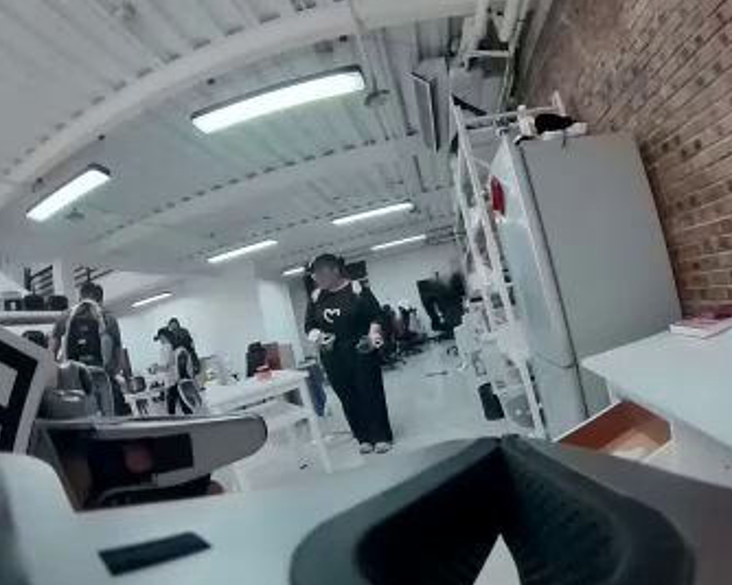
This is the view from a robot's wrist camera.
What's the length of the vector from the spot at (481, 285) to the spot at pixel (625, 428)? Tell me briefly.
Roughly 178.7 centimeters in a straight line.

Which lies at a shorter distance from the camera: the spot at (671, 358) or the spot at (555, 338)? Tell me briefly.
the spot at (671, 358)

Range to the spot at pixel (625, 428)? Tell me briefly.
Somewhere near 71.1 centimeters.

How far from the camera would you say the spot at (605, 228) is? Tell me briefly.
Looks like 92.8 centimeters.

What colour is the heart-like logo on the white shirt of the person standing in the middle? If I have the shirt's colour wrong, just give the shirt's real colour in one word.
Black

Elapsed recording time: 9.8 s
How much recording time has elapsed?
9.8 seconds

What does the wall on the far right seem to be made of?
It seems to be made of brick.

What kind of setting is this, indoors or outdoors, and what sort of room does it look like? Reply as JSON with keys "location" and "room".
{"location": "indoors", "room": "workshop or lab"}

